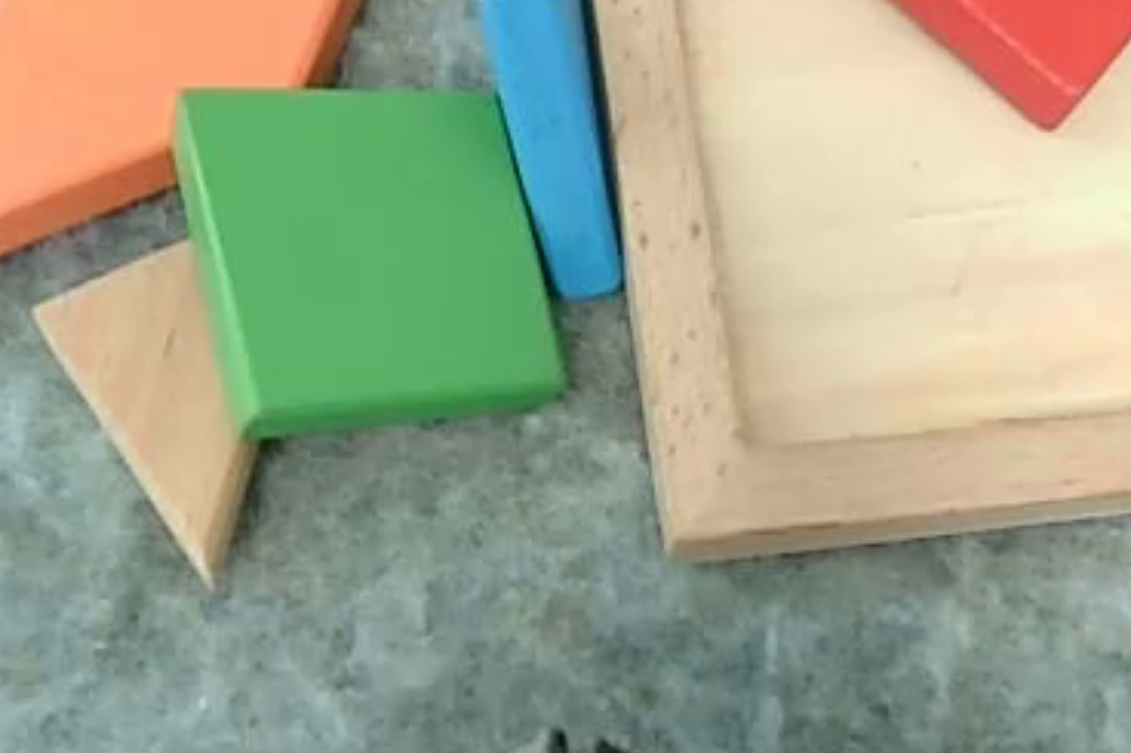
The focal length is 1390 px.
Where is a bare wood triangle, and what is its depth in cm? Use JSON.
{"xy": [164, 404], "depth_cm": 15.3}
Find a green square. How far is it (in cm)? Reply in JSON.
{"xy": [361, 259], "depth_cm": 15.1}
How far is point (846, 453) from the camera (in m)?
0.159
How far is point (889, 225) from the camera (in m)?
0.169
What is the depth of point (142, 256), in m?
0.158
